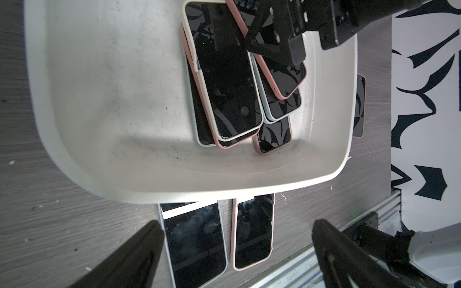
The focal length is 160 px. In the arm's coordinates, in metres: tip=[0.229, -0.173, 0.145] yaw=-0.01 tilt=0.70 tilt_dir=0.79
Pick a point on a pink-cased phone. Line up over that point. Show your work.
Pink-cased phone: pixel (234, 10)
Going straight down, the gripper lands at: (203, 202)
Offset right in the image ≈ 0.046 m
Offset up in the image ≈ 0.191 m
Image right, in the arm's axes = (cos(yaw), sin(yaw)) = (cos(-0.01), sin(-0.01)) = (1.000, -0.010)
Image up, in the arm's axes = (-sin(yaw), cos(yaw)) = (0.010, 1.000)
Move = offset right × image right + offset up × image up = 0.046 × (1.000, -0.010) + 0.191 × (0.010, 1.000) = (0.048, 0.191) m
New position = tip + move = (0.229, -0.173) + (0.048, 0.191) = (0.277, 0.018) m
Length of the move = √(0.048² + 0.191²) = 0.197 m
Already lined up (within 0.02 m)? 0.197 ≥ 0.02, so no
